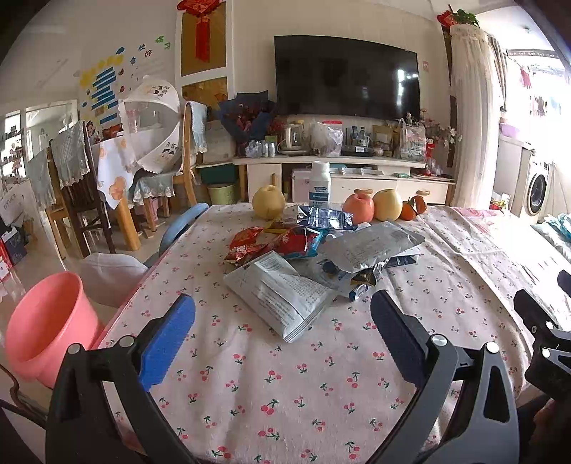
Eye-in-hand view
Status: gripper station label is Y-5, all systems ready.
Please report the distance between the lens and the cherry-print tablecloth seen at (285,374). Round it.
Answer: 19 cm
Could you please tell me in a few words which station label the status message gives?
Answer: The label is Y-5.
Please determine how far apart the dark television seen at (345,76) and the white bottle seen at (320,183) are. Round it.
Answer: 146 cm
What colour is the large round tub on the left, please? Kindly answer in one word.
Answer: Pink
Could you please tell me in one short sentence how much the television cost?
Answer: I can't tell the television's price from a photo.
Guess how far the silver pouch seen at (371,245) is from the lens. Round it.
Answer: 29 cm
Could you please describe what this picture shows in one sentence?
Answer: A table with a patterned cloth holds a pile of packets, some round fruit or vegetables and a bottle, in a room with a large television and black and blue gripper parts at the photo's edges.
